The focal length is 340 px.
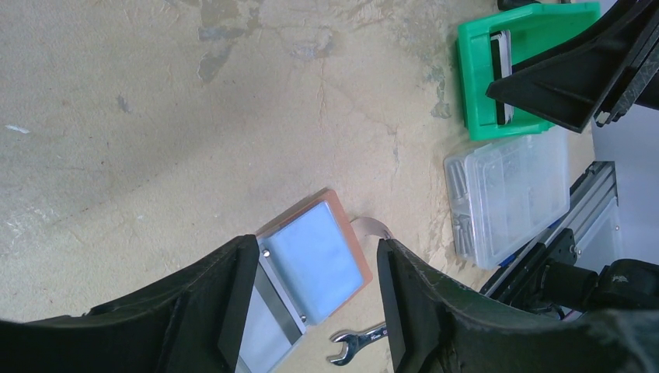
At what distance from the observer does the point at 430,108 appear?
1.192ft

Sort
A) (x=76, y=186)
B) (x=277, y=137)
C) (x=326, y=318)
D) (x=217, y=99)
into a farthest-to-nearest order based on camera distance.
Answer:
(x=326, y=318)
(x=277, y=137)
(x=217, y=99)
(x=76, y=186)

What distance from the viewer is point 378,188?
0.333 m

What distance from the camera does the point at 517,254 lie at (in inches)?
19.07

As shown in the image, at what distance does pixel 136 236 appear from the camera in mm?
222

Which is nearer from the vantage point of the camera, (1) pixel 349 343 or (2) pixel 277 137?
(2) pixel 277 137

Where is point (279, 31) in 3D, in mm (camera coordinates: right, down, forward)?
(-43, -123, 262)

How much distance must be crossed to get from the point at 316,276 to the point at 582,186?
1.845 ft

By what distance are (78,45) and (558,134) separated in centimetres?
50.4

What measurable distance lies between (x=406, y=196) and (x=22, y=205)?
1.000 feet

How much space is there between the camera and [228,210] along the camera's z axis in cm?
25.5

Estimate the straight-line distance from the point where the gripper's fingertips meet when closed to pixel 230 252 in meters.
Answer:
0.044

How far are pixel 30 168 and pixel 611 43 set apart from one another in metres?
0.387

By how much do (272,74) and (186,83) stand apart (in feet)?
0.213

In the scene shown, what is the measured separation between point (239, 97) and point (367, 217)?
16.1 centimetres

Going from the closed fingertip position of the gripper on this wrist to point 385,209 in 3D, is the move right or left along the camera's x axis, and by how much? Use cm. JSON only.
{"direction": "right", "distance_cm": 6.0}

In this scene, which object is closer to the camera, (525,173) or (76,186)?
(76,186)

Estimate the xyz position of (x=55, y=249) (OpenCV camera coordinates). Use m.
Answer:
(-0.168, 0.037, 0.200)

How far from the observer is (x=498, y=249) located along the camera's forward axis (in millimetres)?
386

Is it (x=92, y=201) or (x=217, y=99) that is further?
(x=217, y=99)

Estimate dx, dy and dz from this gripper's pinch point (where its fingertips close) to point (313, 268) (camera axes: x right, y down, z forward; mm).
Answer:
(-10, 44, 138)

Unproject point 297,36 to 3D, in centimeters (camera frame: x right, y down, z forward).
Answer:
(-3.0, -12.3, 27.1)

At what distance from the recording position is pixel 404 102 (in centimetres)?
34.1

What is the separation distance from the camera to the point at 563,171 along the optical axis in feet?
1.480

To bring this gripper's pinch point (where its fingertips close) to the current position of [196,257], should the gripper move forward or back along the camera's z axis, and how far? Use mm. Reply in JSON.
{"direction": "forward", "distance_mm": 97}

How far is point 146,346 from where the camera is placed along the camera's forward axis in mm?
61

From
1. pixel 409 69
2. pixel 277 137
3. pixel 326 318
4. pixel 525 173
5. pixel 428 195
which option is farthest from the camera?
pixel 525 173
